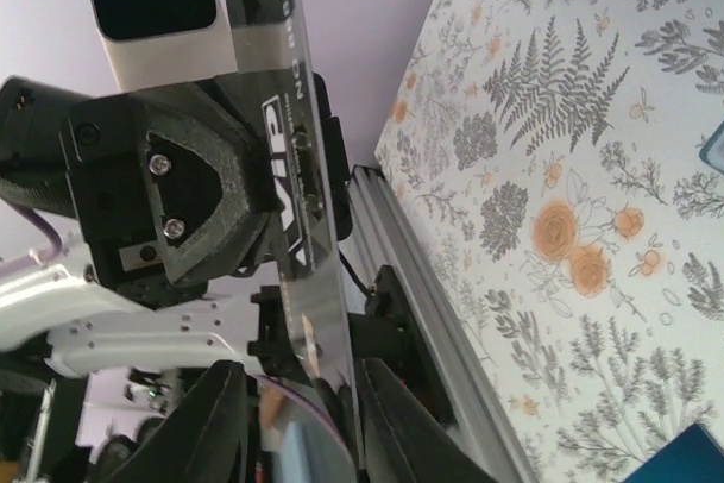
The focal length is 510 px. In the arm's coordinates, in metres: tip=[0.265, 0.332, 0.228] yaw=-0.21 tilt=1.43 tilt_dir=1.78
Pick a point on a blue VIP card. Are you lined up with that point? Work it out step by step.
Blue VIP card: pixel (693, 459)
Spot straight below the gripper: (319, 385)
Offset right in the picture ≈ -0.099 m (measured parallel to the ground, though from here the point appears right of the landing spot)
Offset up in the picture ≈ 0.025 m (measured parallel to the ground, though from here the point appears below the landing spot)
Picture right, in the arm's axes = (cos(yaw), sin(yaw)) = (cos(-0.21), sin(-0.21)) = (0.978, -0.208)
Picture up, in the arm's axes = (-sin(yaw), cos(yaw)) = (0.208, 0.978)
Move = offset right × picture right + offset up × picture up = -0.099 × (0.978, -0.208) + 0.025 × (0.208, 0.978) = (-0.092, 0.045) m
Target = tip + move = (0.265, 0.332) + (-0.092, 0.045) = (0.173, 0.377) m
Length of the move = √((-0.092)² + 0.045²) = 0.102 m
Lined up (within 0.02 m)? 0.102 ≥ 0.02, so no
